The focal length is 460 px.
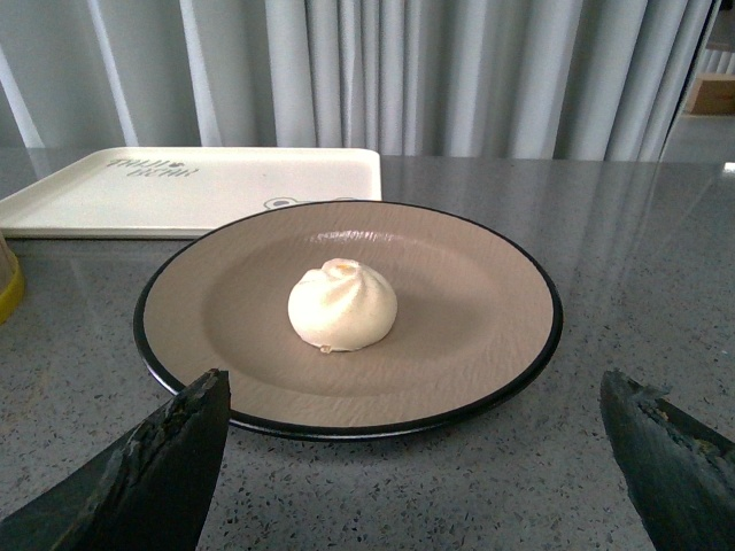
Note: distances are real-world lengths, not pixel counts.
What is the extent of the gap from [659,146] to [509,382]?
0.61 meters

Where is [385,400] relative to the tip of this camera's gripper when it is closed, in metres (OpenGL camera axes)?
(-0.001, -0.026, -0.085)

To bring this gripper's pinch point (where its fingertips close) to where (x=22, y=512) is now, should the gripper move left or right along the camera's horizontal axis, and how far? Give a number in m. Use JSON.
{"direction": "left", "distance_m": 0.055}

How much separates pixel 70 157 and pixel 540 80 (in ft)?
2.15

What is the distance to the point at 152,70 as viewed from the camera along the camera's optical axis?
62.5 centimetres

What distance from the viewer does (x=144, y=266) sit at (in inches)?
14.31

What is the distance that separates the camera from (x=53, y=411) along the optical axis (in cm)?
23.2

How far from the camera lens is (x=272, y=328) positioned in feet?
0.88

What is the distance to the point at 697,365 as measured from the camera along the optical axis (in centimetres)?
26.6

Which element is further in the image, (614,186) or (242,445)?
(614,186)

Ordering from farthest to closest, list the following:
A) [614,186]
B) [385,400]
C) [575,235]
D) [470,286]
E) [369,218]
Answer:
1. [614,186]
2. [575,235]
3. [369,218]
4. [470,286]
5. [385,400]

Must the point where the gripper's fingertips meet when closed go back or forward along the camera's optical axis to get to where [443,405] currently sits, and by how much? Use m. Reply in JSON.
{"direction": "forward", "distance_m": 0.076}

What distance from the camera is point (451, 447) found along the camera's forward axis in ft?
0.70

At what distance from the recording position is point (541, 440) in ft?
0.71

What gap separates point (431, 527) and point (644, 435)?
121 mm

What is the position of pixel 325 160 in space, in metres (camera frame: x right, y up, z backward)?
(-0.057, 0.162, -0.612)

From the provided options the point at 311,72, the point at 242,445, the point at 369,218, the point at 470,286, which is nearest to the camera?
the point at 242,445

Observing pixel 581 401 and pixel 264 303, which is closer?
pixel 581 401

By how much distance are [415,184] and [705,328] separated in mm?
335

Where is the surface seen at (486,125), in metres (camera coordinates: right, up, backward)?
(0.167, 0.220, -0.644)

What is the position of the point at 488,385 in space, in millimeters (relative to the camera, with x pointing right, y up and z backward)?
(49, -42, -186)

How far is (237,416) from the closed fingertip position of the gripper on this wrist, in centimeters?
9.3

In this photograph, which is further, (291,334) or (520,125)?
(520,125)

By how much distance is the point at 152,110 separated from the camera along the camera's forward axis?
25.51 inches

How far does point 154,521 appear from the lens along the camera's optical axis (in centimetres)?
7.4

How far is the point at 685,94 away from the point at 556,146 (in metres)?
0.16

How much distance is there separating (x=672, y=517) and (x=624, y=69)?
648 millimetres
